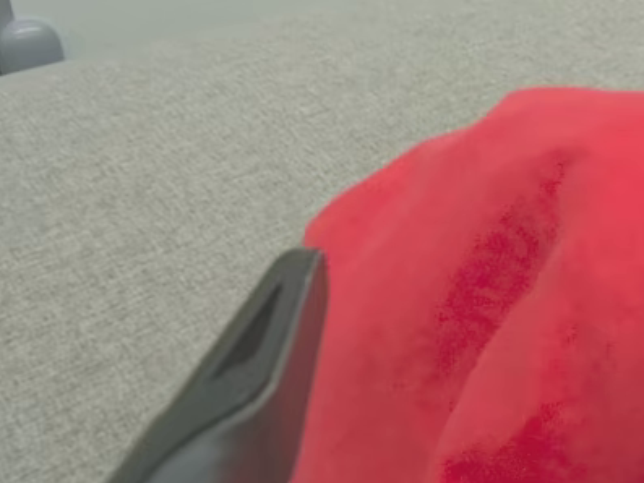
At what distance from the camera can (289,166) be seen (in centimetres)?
25.7

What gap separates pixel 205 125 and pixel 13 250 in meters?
0.077

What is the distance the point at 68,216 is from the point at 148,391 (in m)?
0.071

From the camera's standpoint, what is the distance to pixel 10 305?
21.5cm

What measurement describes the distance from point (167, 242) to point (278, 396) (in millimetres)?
150

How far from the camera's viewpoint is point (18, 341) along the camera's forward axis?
0.206 metres

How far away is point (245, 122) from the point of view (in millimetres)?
279

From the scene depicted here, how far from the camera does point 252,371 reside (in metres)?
0.086

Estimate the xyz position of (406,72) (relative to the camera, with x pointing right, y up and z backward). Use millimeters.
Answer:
(33, 66, -306)

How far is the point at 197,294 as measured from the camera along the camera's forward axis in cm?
21.5

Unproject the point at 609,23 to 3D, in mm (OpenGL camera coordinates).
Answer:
(130, 100, -341)

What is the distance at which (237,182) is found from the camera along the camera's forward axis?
0.251 metres

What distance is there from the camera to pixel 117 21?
630 millimetres

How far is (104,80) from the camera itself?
0.314 metres

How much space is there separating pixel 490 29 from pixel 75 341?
22.0 cm

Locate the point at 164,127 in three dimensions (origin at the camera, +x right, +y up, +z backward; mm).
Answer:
(-52, 39, -280)
